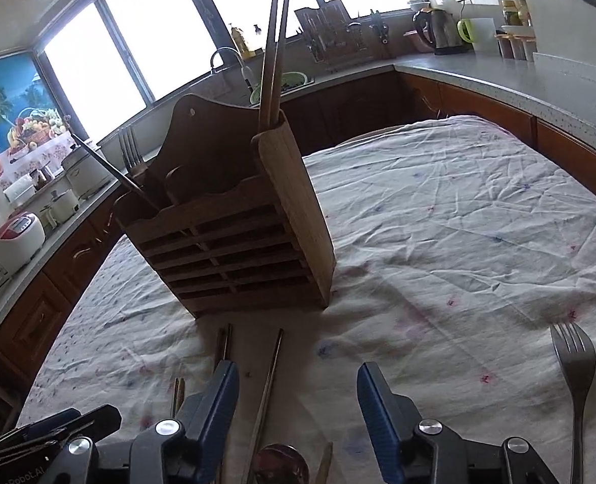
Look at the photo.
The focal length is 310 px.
- I want to know how far the spot at pixel (x=282, y=436) is from the camera.
1: 12 in 2: 6 in
- 2: 6 in
- Relative to the camera, is the spot at pixel (x=368, y=128) farther off than the slatted wooden utensil holder at (x=234, y=249)?
1: No 2: Yes
- 2: Yes
- Can you tell how far the spot at pixel (x=187, y=49) is from the camera?
1: 155 in 2: 103 in 3: 68 in 4: 45 in
- 3: 68 in
- Not the pixel distance, the real one: how far is the slatted wooden utensil holder at (x=234, y=249) from the spot at pixel (x=503, y=309)?
1: 8 in 2: 14 in
- 1: 8 in
- depth of the spot at pixel (x=503, y=309)
1: 3 in 2: 7 in
- 2: 7 in
